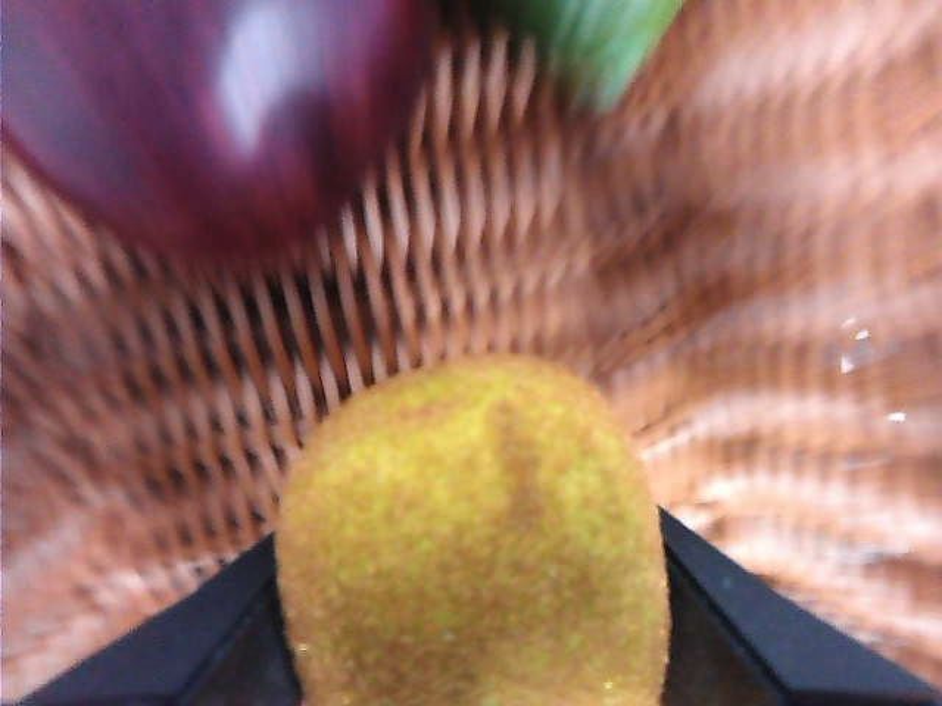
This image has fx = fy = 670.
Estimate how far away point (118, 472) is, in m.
0.149
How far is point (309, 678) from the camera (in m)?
0.089
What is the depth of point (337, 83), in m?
0.092
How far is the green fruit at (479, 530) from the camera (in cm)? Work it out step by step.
Actual span: about 5.4 cm
Edge pixels: (278, 530), (657, 530)
Span in pixels = 657 - 278 = 379 px
Distance = focal length * actual span / span in pixels = 670 * 5.4 / 379 = 9.5 cm
